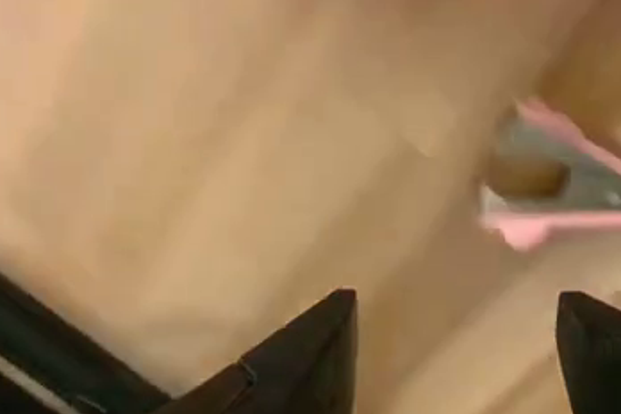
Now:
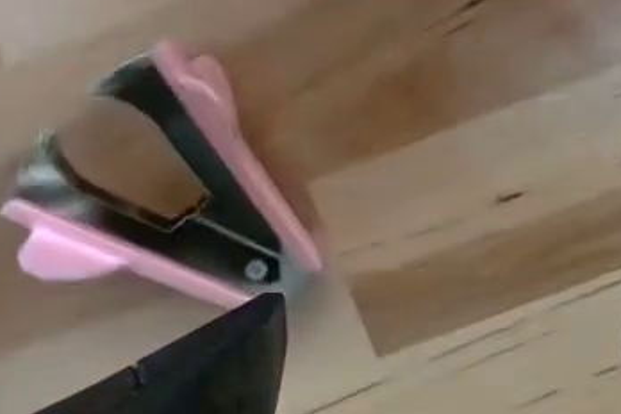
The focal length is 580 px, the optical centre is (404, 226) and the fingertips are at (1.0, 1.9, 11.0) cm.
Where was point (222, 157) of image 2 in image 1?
[574, 149]
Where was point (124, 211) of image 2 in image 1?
[533, 199]
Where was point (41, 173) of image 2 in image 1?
[489, 199]
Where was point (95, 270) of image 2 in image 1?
[537, 235]
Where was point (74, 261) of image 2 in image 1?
[526, 235]
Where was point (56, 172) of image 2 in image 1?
[494, 193]
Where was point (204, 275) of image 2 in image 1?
[587, 214]
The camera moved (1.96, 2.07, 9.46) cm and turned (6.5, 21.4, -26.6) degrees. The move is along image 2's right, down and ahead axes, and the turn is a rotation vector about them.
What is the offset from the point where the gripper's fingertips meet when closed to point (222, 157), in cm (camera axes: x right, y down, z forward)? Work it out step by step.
Match in image 1: (574, 149)
Lens distortion: small
Corrected for the turn = (574, 149) rotated by (-6.5, -21.4, 26.6) degrees = (360, 247)
Disparity in x = 360 − 222 = 138 px
Pixels from centre = 360 − 404 = -44 px
Depth = (focal length × move right − pixels from centre × move ahead) / disparity = (580 × 1.96 − (-44) × 9.46) / 138 = (1136.8 − (-416.24)) / 138 = 1553.04 / 138 = 11.3 cm
Right of the camera = (x − centre x) × depth / focal length = (222 − 404) × 11.3 / 580 = -3.5 cm
Down from the camera = (y − centre y) × depth / focal length = (157 − 226) × 11.3 / 580 = -1.3 cm
From the fingertips = (right, down, depth) − fingertips = (-3.5, -1.3, 11.3) − (1.0, 1.9, 11.0) = (-4.5, -3.2, 0.3) cm
If I closed now, would that point be between the fingertips? no
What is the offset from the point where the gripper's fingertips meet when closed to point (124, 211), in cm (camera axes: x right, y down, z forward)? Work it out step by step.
Match in image 1: (533, 199)
Lens distortion: small
Corrected for the turn = (533, 199) rotated by (-6.5, -21.4, 26.6) degrees = (304, 274)
Disparity in x = 304 − 124 = 180 px
Pixels from centre = 304 − 404 = -100 px
Depth = (focal length × move right − pixels from centre × move ahead) / disparity = (580 × 1.96 − (-100) × 9.46) / 180 = (1136.8 − (-946)) / 180 = 2082.8 / 180 = 11.6 cm
Right of the camera = (x − centre x) × depth / focal length = (124 − 404) × 11.6 / 580 = -5.6 cm
Down from the camera = (y − centre y) × depth / focal length = (211 − 226) × 11.6 / 580 = -0.3 cm
From the fingertips = (right, down, depth) − fingertips = (-5.6, -0.3, 11.6) − (1.0, 1.9, 11.0) = (-6.6, -2.2, 0.6) cm
If I closed now, would that point be between the fingertips? no
